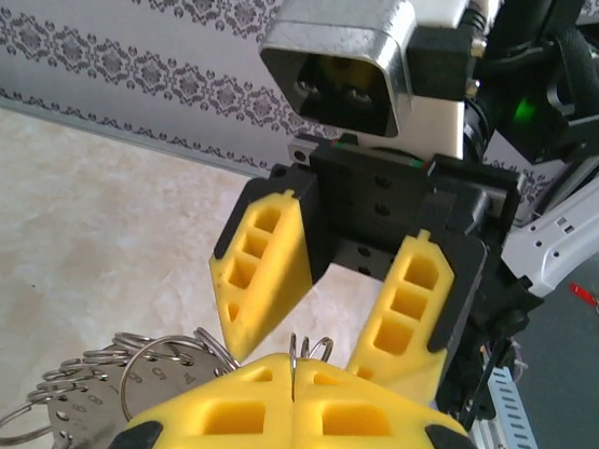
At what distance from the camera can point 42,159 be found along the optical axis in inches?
21.84

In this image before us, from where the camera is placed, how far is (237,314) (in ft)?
0.502

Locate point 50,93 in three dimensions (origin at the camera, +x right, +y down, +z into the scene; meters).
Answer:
(-0.406, -0.214, 0.677)

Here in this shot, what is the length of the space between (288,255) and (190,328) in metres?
0.324

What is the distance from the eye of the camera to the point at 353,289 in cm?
56.6

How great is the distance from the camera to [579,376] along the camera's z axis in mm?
581

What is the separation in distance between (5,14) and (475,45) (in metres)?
0.719

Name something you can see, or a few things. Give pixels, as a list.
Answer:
- small wire ring (307, 347)

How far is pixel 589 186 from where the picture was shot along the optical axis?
415 mm

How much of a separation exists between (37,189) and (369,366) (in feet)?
1.726

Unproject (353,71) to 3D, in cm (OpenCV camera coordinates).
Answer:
(1.5, -4.2, 11.8)

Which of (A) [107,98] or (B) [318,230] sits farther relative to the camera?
(A) [107,98]

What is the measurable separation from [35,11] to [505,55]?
66.2 cm

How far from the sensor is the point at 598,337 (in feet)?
2.134

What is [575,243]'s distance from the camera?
412mm

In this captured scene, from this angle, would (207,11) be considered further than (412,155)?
Yes

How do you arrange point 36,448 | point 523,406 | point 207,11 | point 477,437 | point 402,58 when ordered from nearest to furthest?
point 402,58
point 36,448
point 477,437
point 523,406
point 207,11

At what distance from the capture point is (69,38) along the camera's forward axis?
61.7cm
